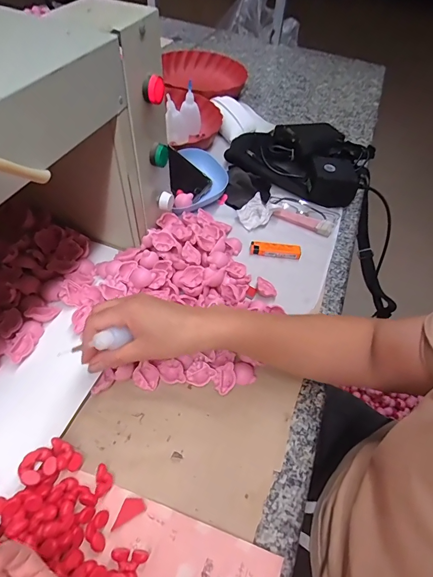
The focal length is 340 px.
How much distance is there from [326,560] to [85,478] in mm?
254

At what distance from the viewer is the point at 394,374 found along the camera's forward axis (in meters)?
0.352

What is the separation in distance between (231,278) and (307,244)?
0.174m

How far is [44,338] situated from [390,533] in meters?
0.402

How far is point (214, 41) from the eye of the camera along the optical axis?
48.31 inches

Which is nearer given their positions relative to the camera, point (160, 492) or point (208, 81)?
point (160, 492)

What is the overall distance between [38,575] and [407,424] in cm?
30.3

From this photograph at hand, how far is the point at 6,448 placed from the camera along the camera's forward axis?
35.8 cm

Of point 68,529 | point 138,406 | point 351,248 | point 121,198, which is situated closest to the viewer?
point 68,529

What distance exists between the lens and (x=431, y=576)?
0.207 meters

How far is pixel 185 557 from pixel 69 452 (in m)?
0.149

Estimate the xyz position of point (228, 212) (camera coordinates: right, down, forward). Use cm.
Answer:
(2.3, -13.4, 61.6)

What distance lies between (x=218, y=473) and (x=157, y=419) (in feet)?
0.294

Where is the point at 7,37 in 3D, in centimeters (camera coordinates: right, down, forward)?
(-17.3, -20.8, 30.4)

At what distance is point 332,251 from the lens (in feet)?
1.860

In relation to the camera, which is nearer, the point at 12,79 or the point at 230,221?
the point at 12,79

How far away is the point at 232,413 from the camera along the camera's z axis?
0.386 m

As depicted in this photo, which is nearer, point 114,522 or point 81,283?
point 114,522

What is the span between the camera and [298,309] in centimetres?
48.9

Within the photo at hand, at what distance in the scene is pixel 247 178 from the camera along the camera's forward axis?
649mm

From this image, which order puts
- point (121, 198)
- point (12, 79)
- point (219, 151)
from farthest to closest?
point (219, 151), point (121, 198), point (12, 79)

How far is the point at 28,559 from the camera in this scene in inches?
8.93

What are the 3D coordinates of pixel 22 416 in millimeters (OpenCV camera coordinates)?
(-212, 141, 377)
